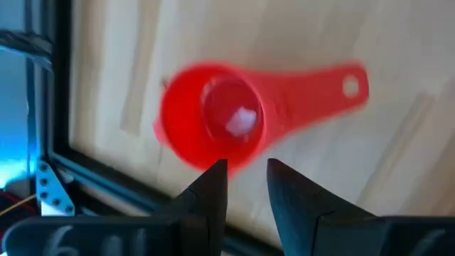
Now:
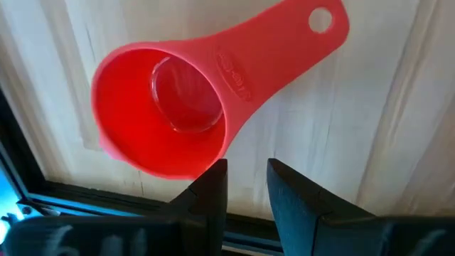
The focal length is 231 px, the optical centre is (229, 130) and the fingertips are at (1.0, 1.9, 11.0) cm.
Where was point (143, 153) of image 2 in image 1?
[183, 145]
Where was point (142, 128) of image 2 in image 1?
[187, 124]
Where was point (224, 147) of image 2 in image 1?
[254, 155]
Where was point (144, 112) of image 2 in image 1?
[192, 112]
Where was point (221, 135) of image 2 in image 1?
[250, 145]
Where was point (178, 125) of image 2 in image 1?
[211, 130]
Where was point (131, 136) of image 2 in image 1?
[178, 128]
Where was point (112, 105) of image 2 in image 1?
[175, 100]
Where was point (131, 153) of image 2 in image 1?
[175, 143]
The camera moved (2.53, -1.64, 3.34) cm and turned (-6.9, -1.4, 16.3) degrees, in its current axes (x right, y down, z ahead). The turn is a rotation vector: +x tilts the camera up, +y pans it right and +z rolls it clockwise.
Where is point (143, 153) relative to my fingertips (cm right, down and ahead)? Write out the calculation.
Same point in image 1: (183, 145)
Lens distortion: small
With the camera's turn undone = (183, 145) rotated by (6.9, 1.4, -16.3) degrees = (191, 129)
Parallax in x = 191 - 143 = 48 px
Pixels from centre = 191 - 229 = -38 px
Depth = (focal length × move right - pixels from centre × move ahead) / parallax = (231 × 2.53 - (-38) × 3.34) / 48 = (584.43 - (-126.92)) / 48 = 711.35 / 48 = 14.8 cm
Right of the camera = (x - centre x) × depth / focal length = (143 - 229) × 14.8 / 231 = -5.5 cm
Down from the camera = (y - centre y) × depth / focal length = (153 - 130) × 14.8 / 231 = 1.5 cm
Offset = (right, down, depth) - fingertips = (-5.5, 1.5, 14.8) - (1.0, 1.9, 11.0) = (-6.5, -0.4, 3.8) cm
If I closed now, would that point be between the fingertips? no
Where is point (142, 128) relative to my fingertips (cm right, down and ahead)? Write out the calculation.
Same point in image 1: (187, 124)
Lens distortion: small
With the camera's turn undone = (187, 124) rotated by (6.9, 1.4, -16.3) degrees = (189, 108)
Parallax in x = 189 - 142 = 47 px
Pixels from centre = 189 - 229 = -40 px
Depth = (focal length × move right - pixels from centre × move ahead) / parallax = (231 × 2.53 - (-40) × 3.34) / 47 = (584.43 - (-133.6)) / 47 = 718.03 / 47 = 15.3 cm
Right of the camera = (x - centre x) × depth / focal length = (142 - 229) × 15.3 / 231 = -5.8 cm
Down from the camera = (y - centre y) × depth / focal length = (128 - 130) × 15.3 / 231 = -0.1 cm
Offset = (right, down, depth) - fingertips = (-5.8, -0.1, 15.3) - (1.0, 1.9, 11.0) = (-6.8, -2.0, 4.3) cm
If I closed now, would that point be between the fingertips? no
